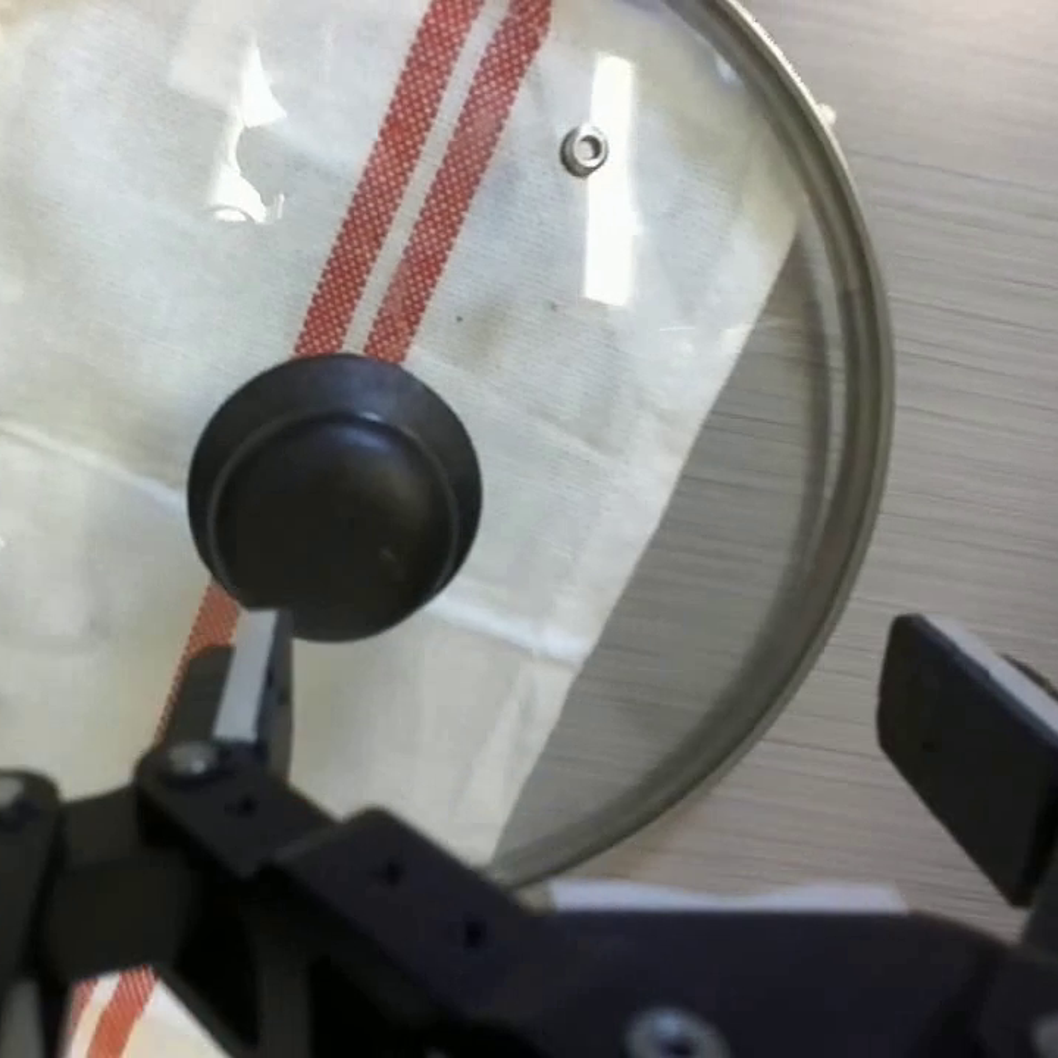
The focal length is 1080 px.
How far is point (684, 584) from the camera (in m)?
0.267
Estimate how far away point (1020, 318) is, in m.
0.249
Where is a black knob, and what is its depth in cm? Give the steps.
Location: (337, 492)
Edges: (241, 606), (426, 385)
Apparent size = √((426 − 241)² + (606 − 385)²) = 288 px
Physical size ≈ 5.4 cm
Depth = focal length × physical size ÷ apparent size = 1080 × 5.4 ÷ 288 = 20.2 cm
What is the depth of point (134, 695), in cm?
27.0
